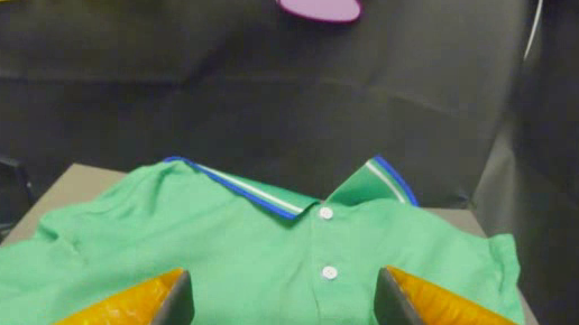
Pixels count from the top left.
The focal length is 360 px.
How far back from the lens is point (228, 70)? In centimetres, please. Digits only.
55.6
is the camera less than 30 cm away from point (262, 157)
No
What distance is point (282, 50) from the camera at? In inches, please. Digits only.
21.2
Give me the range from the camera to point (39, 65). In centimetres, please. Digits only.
50.6
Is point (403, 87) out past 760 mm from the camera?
No
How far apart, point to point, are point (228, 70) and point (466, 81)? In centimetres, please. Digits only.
39.4
